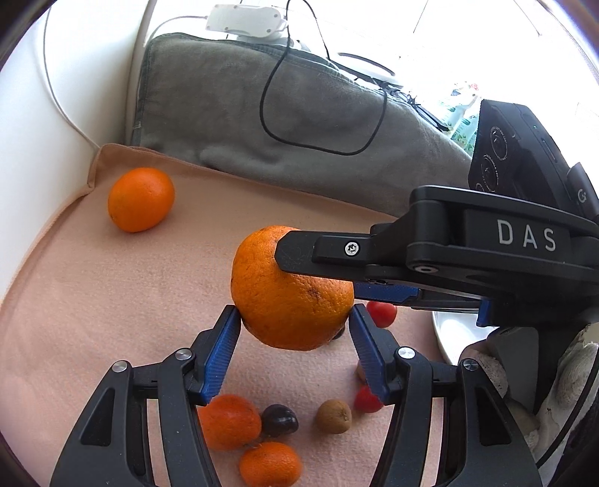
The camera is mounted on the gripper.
1. What's the camera's distance to the spot at pixel x=124, y=258?
6.8in
2. i need the depth for the spot at pixel x=242, y=292
4.2in
3. depth of the spot at pixel x=432, y=374
2.4in
4. What is the distance between the camera and the spot at pixel x=365, y=125?
10.6in
5. What's the distance from my viewpoint to the spot at pixel x=240, y=415?
3.9in
6. Distance of the spot at pixel x=250, y=250 from the lens?
4.5in
7. How far away from the viewer does the spot at pixel x=254, y=330 sit?
4.3in
